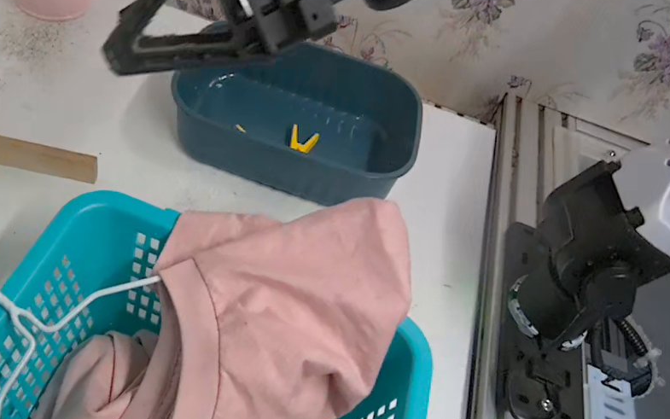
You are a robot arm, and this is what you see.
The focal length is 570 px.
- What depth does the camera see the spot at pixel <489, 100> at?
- The spot at pixel <489, 100> sits about 80.4 cm away.
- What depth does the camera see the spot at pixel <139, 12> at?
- The spot at pixel <139, 12> sits about 25.3 cm away.
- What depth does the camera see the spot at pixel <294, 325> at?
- The spot at pixel <294, 325> sits about 34.5 cm away.
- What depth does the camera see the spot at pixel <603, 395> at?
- The spot at pixel <603, 395> sits about 53.4 cm away.
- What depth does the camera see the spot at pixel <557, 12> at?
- The spot at pixel <557, 12> sits about 71.4 cm away.
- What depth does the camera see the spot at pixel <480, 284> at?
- The spot at pixel <480, 284> sits about 58.3 cm away.
